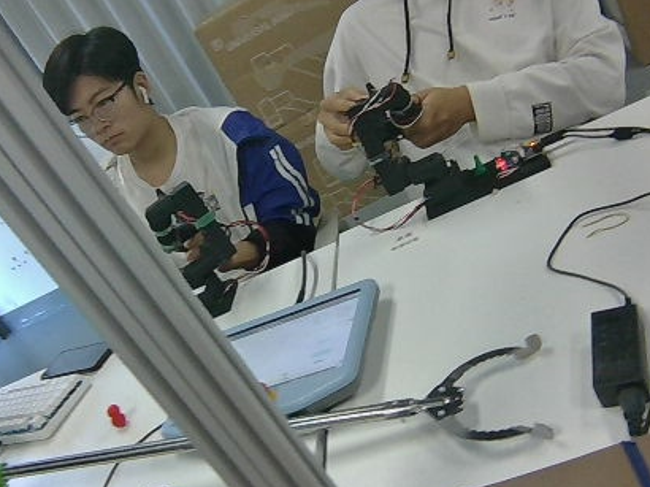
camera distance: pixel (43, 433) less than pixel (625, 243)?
No
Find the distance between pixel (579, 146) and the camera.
108.1 cm
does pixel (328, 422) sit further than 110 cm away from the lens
No
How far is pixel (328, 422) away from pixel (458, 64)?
80.1 cm
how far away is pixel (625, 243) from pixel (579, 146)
27.3 cm
